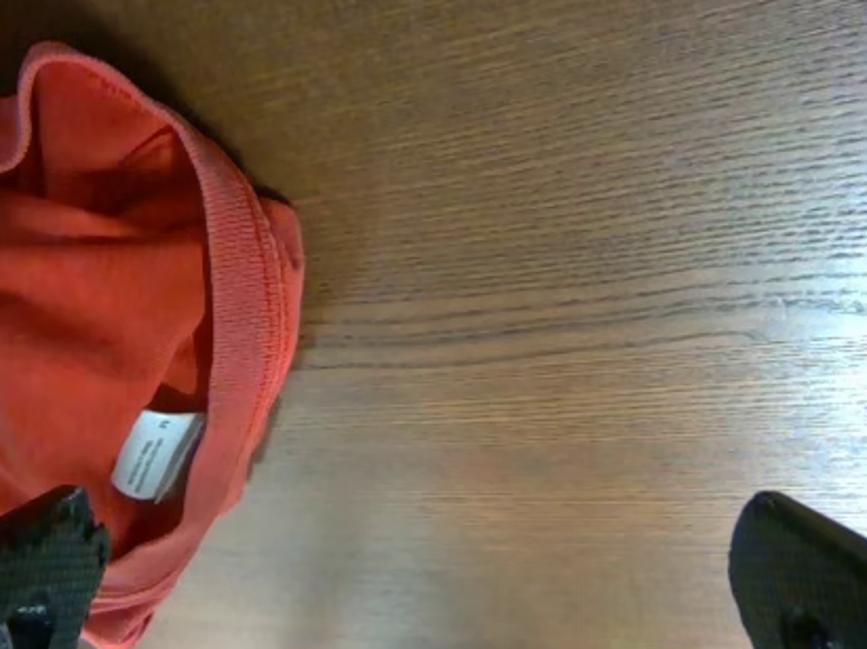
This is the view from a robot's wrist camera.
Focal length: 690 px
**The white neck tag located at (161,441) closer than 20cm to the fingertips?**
yes

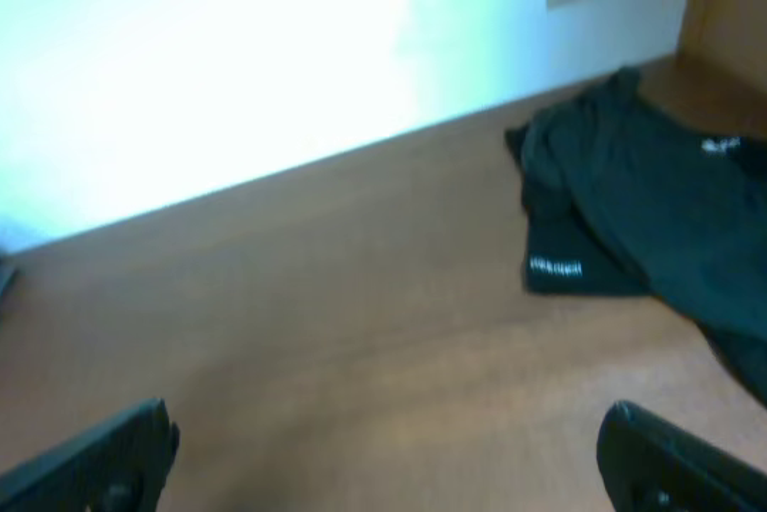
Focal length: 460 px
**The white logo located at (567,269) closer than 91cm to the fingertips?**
yes

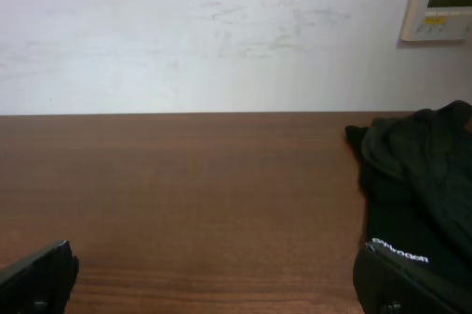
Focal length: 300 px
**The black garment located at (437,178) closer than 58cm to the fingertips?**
yes

